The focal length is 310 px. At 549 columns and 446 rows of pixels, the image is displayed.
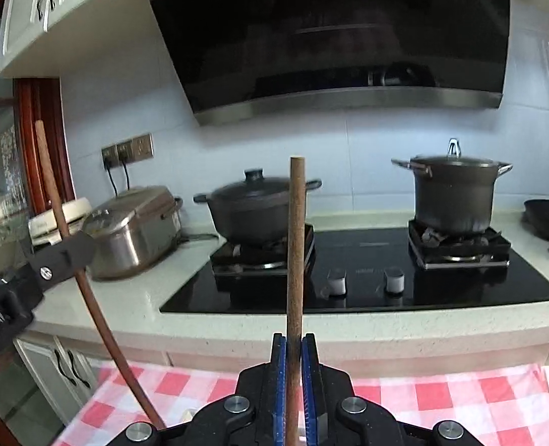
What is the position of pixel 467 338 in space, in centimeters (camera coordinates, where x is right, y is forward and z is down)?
(28.3, 36.8, 16.1)

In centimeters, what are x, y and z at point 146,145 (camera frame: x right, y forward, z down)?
(-46.6, 105.7, -29.6)

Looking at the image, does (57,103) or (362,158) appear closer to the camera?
(362,158)

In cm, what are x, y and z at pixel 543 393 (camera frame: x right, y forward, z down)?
(42.6, 29.3, 24.8)

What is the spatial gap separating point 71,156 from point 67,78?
0.368 meters

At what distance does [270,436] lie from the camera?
6.1 cm

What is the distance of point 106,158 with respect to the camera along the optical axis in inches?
43.64

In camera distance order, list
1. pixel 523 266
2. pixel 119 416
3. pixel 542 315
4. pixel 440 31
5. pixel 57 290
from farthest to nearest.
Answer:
1. pixel 57 290
2. pixel 440 31
3. pixel 523 266
4. pixel 119 416
5. pixel 542 315

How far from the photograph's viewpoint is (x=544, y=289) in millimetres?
415

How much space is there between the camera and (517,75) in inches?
27.66

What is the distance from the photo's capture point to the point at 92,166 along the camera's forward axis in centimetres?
114.4

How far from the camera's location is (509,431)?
26.0cm

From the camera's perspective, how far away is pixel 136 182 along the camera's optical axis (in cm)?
111.5

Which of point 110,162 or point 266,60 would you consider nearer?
point 266,60

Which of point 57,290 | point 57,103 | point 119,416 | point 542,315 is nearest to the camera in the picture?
point 542,315

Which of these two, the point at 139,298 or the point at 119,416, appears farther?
the point at 139,298

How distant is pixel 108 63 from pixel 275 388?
1.333 metres

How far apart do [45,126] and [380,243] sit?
144.3 cm

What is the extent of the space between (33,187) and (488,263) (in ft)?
5.269

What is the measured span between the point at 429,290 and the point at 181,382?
19.00 inches

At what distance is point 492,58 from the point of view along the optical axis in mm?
589

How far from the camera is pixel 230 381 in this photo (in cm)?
48.4

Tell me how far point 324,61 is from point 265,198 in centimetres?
40.6
